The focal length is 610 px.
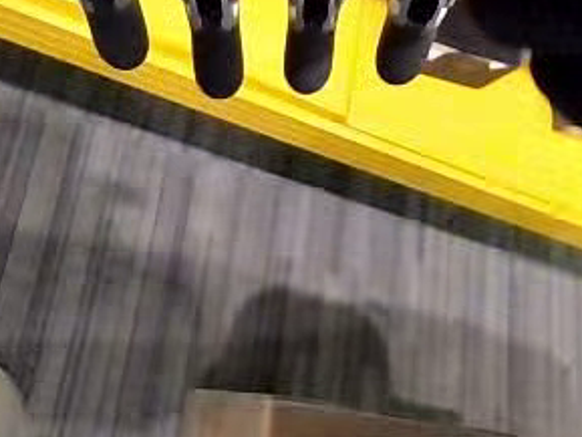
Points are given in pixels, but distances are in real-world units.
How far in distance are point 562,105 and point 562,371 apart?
0.805 meters

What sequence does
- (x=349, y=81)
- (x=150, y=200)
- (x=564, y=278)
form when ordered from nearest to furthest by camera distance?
(x=349, y=81), (x=150, y=200), (x=564, y=278)

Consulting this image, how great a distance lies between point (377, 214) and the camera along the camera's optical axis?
716mm

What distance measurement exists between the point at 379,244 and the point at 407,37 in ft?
1.872

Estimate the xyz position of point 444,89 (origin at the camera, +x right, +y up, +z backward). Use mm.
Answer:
(133, 113, -516)

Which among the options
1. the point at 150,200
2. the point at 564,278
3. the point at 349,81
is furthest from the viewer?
the point at 564,278

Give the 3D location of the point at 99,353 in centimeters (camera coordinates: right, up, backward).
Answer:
(-16.9, -11.8, -56.7)

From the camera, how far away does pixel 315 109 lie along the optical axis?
0.473 metres

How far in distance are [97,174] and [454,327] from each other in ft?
1.432

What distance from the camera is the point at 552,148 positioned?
1.834ft

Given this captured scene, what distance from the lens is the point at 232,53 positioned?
17.0cm

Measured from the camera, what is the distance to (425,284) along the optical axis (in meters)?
0.722

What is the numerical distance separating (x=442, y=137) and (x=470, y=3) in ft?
1.505

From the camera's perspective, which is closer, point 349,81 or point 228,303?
point 349,81

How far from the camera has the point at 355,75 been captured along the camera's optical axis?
48.3cm

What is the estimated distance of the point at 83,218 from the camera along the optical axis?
583mm

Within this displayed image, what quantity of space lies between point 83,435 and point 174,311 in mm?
126

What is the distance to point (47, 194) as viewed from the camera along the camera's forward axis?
57.5 cm

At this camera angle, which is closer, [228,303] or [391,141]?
[391,141]

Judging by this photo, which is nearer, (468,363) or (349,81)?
(349,81)

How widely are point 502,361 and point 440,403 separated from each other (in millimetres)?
107

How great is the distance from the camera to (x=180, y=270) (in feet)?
1.999

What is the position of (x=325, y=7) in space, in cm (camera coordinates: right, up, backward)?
(0.9, 5.4, -15.0)
